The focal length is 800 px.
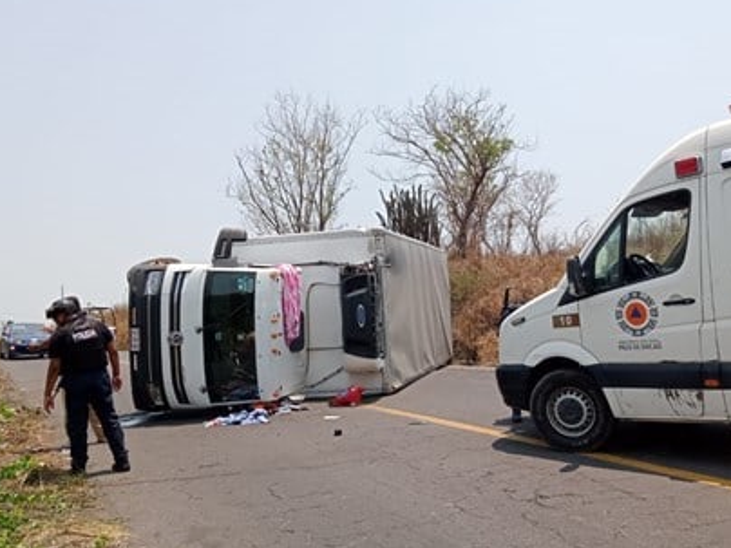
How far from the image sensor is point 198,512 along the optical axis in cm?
620

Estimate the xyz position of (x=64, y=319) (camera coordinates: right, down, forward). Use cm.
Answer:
(-297, 45, 799)

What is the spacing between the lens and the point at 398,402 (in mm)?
11683

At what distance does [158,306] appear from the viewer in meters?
11.1

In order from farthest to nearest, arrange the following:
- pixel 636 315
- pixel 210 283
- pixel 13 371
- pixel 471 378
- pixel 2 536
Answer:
pixel 13 371 → pixel 471 378 → pixel 210 283 → pixel 636 315 → pixel 2 536

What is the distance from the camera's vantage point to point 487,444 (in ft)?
26.2

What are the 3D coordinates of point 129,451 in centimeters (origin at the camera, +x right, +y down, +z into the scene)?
(-267, 201, 913)

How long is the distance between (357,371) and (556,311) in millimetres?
5644

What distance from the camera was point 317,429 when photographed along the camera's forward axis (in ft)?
32.0

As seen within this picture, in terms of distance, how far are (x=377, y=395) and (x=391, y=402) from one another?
0.92 m

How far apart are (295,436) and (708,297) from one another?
16.2ft

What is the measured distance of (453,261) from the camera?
23539 mm

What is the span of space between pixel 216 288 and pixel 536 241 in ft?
69.1

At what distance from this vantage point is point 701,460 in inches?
264

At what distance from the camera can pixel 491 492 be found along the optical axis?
6100 mm

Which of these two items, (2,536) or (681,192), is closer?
(2,536)

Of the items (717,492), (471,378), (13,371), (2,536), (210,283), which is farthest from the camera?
(13,371)

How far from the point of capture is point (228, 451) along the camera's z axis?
8737mm

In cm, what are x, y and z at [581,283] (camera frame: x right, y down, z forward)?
(193, 8, 716)

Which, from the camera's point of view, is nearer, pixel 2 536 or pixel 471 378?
pixel 2 536

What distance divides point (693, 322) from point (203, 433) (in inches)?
244

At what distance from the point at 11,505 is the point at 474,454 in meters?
3.96

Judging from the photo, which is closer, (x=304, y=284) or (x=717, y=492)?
(x=717, y=492)
